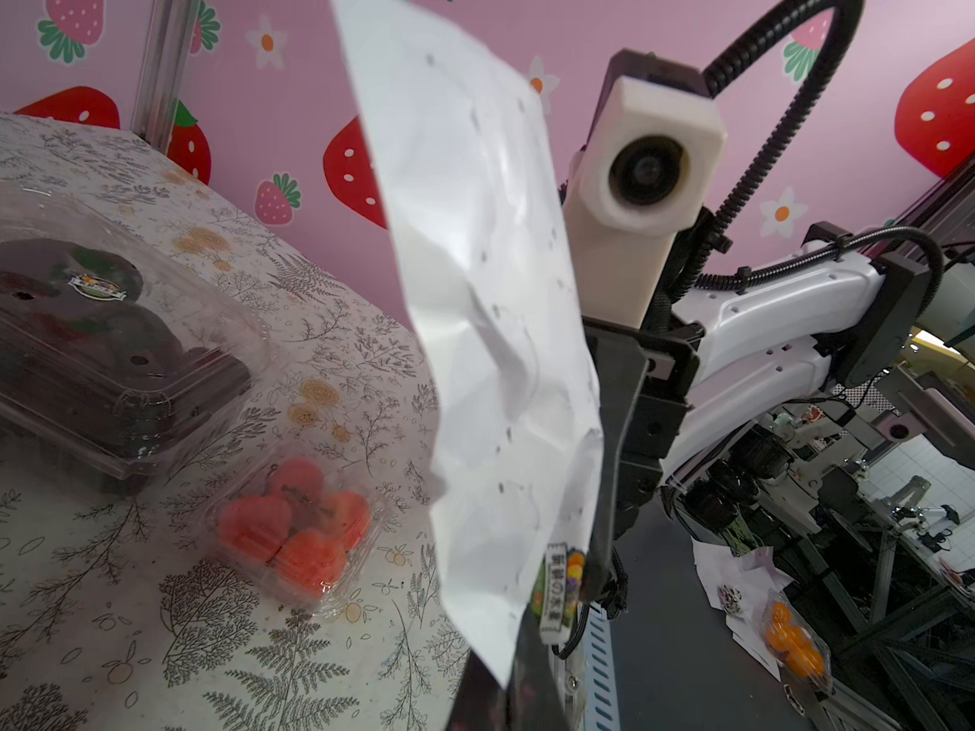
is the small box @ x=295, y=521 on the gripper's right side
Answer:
No.
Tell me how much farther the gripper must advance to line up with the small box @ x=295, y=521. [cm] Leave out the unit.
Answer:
13.6
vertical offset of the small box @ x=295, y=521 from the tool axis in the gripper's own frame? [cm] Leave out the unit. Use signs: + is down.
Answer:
11.0
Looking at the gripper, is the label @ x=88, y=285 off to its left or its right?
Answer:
left
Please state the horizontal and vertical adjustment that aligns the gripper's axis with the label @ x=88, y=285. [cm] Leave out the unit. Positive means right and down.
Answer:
[-26.0, -2.3]
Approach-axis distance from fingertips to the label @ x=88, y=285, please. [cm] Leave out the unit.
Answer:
18.7
